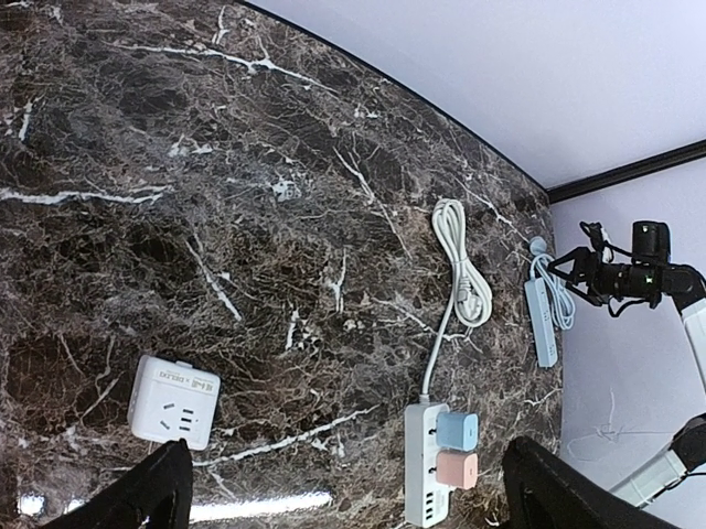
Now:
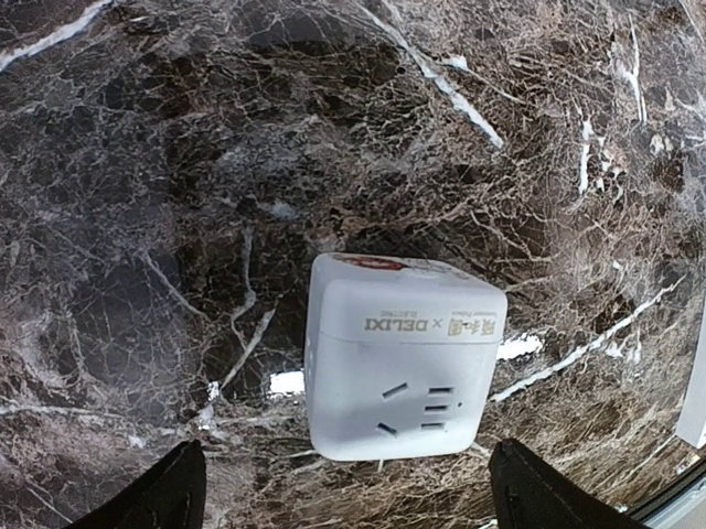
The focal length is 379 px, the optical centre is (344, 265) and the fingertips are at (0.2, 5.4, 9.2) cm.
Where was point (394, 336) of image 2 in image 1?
[170, 381]
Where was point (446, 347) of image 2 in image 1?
[191, 391]
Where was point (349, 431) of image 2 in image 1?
[148, 421]
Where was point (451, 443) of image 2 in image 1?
[193, 440]
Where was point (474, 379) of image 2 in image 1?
[204, 411]
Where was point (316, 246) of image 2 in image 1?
[142, 352]
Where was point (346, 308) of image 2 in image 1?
[154, 366]
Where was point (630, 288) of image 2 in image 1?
[326, 406]
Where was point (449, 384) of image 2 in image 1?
[192, 409]
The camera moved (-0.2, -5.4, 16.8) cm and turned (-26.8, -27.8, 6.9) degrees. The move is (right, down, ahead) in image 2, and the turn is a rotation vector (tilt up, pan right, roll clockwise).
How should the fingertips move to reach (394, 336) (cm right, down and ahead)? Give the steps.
In image 1: (170, 381)
Lens distortion: too large to triangulate
Estimated depth ≈ 9.8 cm
Right of the camera = (x - centre x) · depth / focal length = (394 - 344) · 9.8 / 379 = 1.3 cm
Down from the camera = (y - centre y) · depth / focal length = (336 - 265) · 9.8 / 379 = 1.8 cm
From the fingertips = (right, down, depth) - fingertips = (1.3, 1.8, 9.8) - (0.2, 5.4, 9.2) = (1.1, -3.6, 0.6) cm
If I closed now, would that point be between the fingertips? no
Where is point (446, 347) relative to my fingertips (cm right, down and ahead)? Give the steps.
In image 1: (191, 391)
Lens distortion: too large to triangulate
Estimated depth ≈ 10.2 cm
Right of the camera ≈ 2.9 cm
Down from the camera ≈ 2.3 cm
From the fingertips = (right, down, depth) - fingertips = (2.9, 2.3, 10.2) - (0.2, 5.4, 9.2) = (2.7, -3.1, 1.0) cm
If I closed now, would that point be between the fingertips? no
